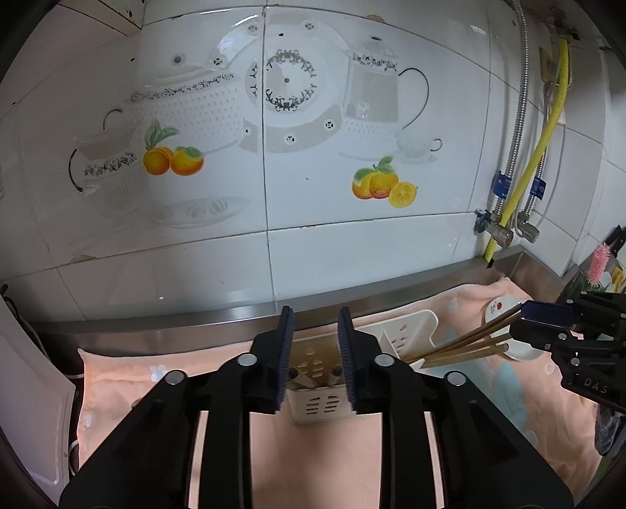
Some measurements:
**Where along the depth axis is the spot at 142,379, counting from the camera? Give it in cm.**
Around 28.3 centimeters.

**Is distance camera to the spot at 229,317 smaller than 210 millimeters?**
No

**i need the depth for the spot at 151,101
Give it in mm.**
The depth is 152 millimeters.

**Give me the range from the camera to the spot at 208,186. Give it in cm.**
Its depth is about 22.1 centimeters.

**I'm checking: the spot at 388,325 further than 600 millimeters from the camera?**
No

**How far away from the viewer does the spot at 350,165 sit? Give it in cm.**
25.3 centimeters or so.

